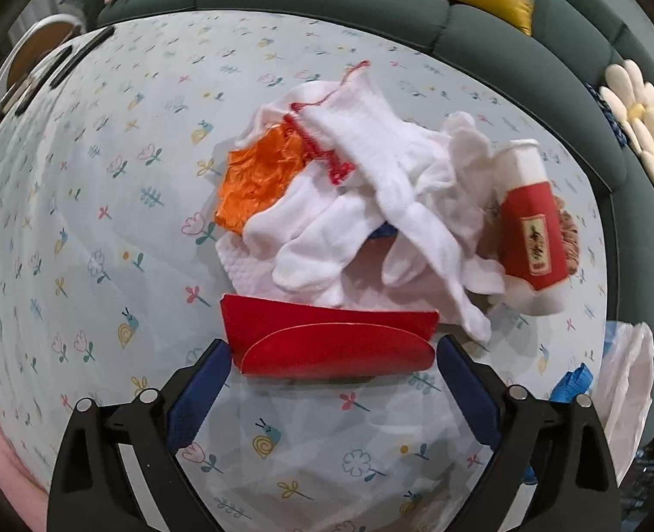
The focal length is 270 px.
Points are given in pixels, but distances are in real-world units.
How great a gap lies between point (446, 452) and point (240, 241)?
16.5 cm

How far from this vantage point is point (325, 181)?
0.354 feet

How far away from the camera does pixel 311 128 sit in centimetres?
10.8

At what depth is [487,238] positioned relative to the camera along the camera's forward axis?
5.02 inches

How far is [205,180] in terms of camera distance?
0.476 feet

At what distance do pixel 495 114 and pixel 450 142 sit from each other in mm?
165

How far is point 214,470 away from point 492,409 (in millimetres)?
136

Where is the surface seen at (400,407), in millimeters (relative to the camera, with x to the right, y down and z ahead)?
(39, 75, 123)

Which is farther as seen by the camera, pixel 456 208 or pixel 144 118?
pixel 144 118

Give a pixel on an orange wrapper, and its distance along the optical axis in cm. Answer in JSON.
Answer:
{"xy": [257, 184], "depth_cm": 12.8}

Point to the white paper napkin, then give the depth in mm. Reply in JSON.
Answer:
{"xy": [244, 266], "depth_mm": 121}

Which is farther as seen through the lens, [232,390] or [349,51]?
[349,51]

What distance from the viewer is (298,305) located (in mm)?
96

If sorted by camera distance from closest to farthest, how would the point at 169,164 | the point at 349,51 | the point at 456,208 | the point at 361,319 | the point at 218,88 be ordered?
the point at 361,319, the point at 456,208, the point at 169,164, the point at 218,88, the point at 349,51

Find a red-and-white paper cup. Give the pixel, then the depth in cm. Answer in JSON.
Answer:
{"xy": [530, 223], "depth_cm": 9.2}

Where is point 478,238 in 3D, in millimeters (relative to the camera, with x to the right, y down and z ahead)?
(81, -15, 126)

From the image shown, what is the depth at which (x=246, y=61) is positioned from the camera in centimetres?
18.0

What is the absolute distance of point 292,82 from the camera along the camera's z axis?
6.88 inches

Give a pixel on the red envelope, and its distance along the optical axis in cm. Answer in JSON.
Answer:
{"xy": [331, 340], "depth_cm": 9.7}

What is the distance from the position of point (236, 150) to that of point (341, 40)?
0.185 m

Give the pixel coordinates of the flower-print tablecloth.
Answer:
(92, 223)

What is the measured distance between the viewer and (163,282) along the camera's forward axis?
127 millimetres
